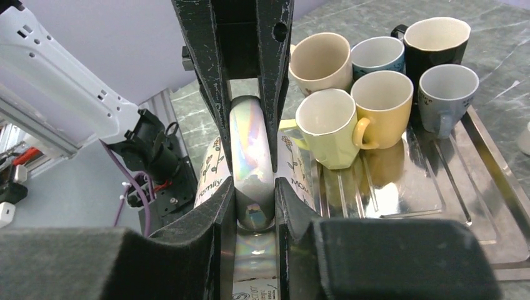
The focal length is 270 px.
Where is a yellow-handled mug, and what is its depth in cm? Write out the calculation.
Pixel: (324, 121)
Opposite edges: (302, 100), (358, 152)
Size in the image = √((358 − 302)² + (152 − 100)²) = 76 px
True size ≈ 11.1 cm
Distance from the camera = focal length × true size / size in the image = 270 × 11.1 / 76 = 39.4 cm
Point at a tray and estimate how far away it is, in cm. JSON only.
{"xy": [427, 178], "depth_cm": 38.6}
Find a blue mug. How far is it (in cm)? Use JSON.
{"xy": [378, 53], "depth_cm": 44.7}
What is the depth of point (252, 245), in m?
0.128
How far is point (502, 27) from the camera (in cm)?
50.1
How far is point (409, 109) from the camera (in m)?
0.365
